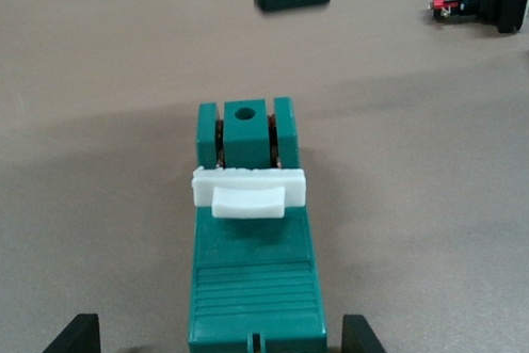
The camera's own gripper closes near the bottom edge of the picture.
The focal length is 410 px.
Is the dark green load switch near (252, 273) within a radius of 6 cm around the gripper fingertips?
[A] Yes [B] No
A
